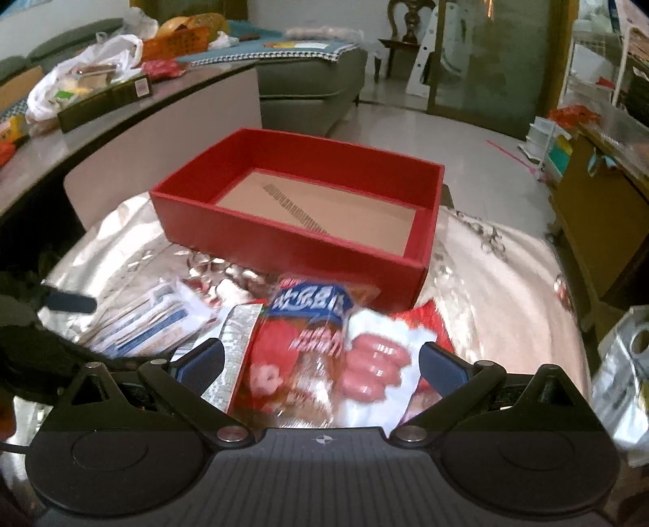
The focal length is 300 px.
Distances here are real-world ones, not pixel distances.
The segment joining the spot at pixel (317, 265) and the spot at pixel (228, 273) has a length of 100 mm.
In this image, the depth of the spot at pixel (279, 53) is roughly 685 mm.
In this image, the depth of the spot at pixel (263, 20) is roughly 2292 mm.
Of the spot at pixel (483, 78) and the spot at pixel (228, 273), the shallower in depth is the spot at pixel (228, 273).
The z-distance from the camera to the spot at pixel (317, 265) is 248 mm.
Of the spot at pixel (92, 299) and the spot at pixel (209, 124), nearest the camera position is the spot at pixel (92, 299).
